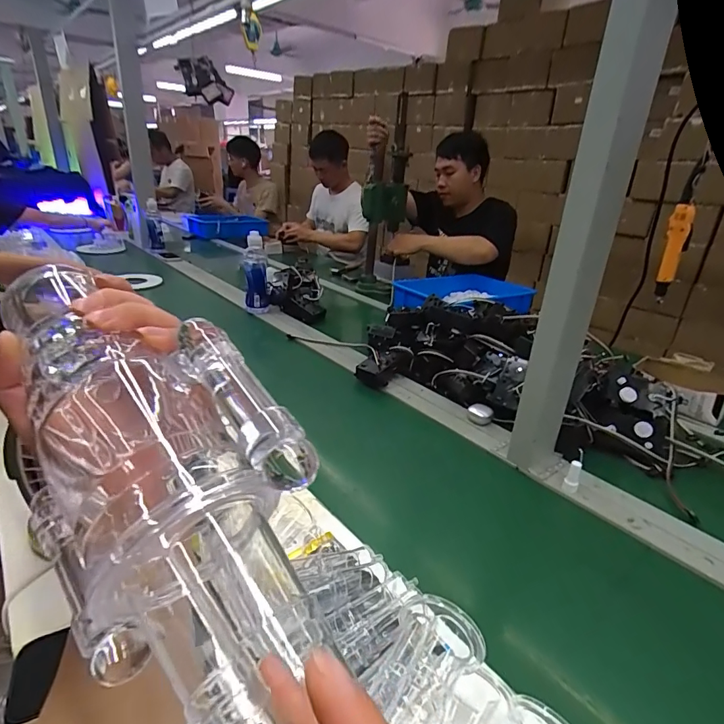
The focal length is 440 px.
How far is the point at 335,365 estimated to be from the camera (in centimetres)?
103.6

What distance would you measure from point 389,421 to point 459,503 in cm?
18.9

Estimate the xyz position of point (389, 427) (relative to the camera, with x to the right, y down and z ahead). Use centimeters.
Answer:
(5.1, 12.1, 80.9)

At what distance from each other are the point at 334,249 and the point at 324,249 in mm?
90

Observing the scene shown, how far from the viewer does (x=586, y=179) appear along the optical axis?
0.525 metres

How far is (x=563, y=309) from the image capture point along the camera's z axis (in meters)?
0.593

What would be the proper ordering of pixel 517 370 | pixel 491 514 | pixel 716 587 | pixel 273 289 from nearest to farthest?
1. pixel 716 587
2. pixel 491 514
3. pixel 517 370
4. pixel 273 289

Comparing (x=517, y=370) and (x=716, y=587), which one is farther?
(x=517, y=370)

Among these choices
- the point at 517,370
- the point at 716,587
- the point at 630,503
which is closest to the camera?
the point at 716,587

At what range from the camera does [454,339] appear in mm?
924

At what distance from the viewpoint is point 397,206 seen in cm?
149.8

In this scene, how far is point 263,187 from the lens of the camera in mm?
2645

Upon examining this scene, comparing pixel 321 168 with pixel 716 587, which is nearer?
pixel 716 587

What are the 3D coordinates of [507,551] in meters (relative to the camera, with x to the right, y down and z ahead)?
(0.232, 0.302, 0.695)

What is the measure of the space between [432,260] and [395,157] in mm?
456

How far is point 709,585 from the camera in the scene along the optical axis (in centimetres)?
52.5

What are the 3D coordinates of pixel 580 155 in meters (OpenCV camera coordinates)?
(0.264, -0.251, 0.530)

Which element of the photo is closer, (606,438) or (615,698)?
(615,698)

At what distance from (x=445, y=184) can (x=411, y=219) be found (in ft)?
0.575

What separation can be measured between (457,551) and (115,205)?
2590 millimetres

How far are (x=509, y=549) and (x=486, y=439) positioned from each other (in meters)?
0.177

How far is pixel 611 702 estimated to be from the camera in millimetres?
537

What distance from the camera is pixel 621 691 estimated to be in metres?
0.536
